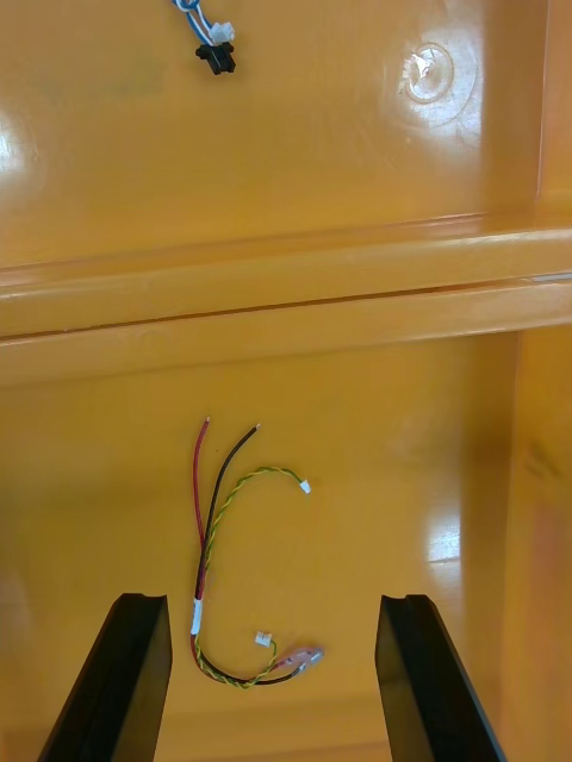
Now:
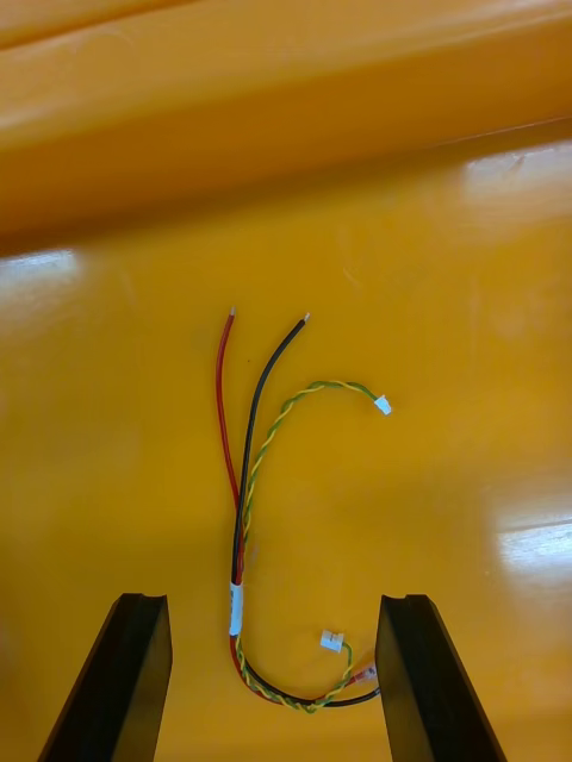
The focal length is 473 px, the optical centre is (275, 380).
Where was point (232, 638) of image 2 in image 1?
[193, 636]
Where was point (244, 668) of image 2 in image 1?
[200, 657]
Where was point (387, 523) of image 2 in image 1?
[306, 560]
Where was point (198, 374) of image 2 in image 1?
[180, 458]
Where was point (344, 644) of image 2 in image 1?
[272, 641]
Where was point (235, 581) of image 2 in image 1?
[197, 597]
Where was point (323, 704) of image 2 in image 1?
[254, 682]
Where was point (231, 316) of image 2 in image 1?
[207, 421]
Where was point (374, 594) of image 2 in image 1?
[295, 607]
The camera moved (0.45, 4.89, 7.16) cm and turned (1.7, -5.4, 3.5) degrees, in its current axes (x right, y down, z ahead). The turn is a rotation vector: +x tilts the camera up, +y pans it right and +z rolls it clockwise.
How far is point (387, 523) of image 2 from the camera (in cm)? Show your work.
Same point in image 1: (306, 560)
Lens distortion: small
With the camera's turn undone = (306, 560) rotated by (-1.7, 5.4, -3.5) degrees = (363, 575)
Parallax in y = 575 - 523 = 52 px
Pixels from centre = 575 - 380 = 195 px
Depth = (focal length · move down - pixels from centre · move ahead) / parallax = (473 · 4.89 - 195 · 7.16) / 52 = (2312.97 - 1396.2) / 52 = 916.77 / 52 = 17.6 cm
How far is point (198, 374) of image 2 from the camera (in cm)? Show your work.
Same point in image 1: (180, 458)
Lens distortion: small
With the camera's turn undone = (180, 458) rotated by (-1.7, 5.4, -3.5) degrees = (231, 476)
Parallax in y = 476 - 374 = 102 px
Pixels from centre = 476 - 380 = 96 px
Depth = (focal length · move down - pixels from centre · move ahead) / parallax = (473 · 4.89 - 96 · 7.16) / 102 = (2312.97 - 687.36) / 102 = 1625.61 / 102 = 15.9 cm
